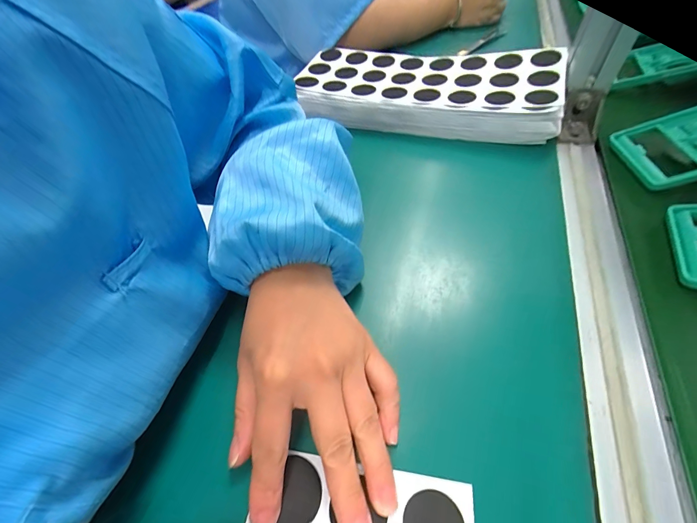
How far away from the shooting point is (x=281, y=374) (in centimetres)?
15.4

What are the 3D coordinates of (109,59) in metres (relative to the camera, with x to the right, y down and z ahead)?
(-0.107, -0.090, 0.140)

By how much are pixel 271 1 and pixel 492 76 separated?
38.3cm

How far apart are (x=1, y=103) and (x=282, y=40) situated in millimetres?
535

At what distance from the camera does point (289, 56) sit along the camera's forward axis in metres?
0.549

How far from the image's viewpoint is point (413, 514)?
16.0cm

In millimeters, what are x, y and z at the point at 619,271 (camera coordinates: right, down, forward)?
(211, 8, 244)

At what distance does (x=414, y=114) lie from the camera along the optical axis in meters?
0.347

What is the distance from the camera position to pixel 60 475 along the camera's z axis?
12.4 cm

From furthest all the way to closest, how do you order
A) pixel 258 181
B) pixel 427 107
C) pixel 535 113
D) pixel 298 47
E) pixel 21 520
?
pixel 298 47
pixel 427 107
pixel 535 113
pixel 258 181
pixel 21 520

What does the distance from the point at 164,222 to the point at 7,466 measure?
121 millimetres

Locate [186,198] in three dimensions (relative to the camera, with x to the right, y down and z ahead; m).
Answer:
(-0.101, -0.039, 0.195)

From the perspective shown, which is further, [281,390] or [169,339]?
[169,339]

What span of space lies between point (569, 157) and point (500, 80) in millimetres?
112

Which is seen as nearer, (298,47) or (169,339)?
(169,339)

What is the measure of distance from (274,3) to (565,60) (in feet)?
1.434

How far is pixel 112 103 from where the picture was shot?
14.5cm

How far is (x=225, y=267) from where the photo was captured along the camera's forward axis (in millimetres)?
189

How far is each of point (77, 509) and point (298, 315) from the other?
0.397 ft

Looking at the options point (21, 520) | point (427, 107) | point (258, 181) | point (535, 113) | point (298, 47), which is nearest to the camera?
point (21, 520)

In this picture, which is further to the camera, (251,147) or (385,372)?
(251,147)

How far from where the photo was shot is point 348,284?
9.14 inches

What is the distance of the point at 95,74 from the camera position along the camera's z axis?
0.448 feet
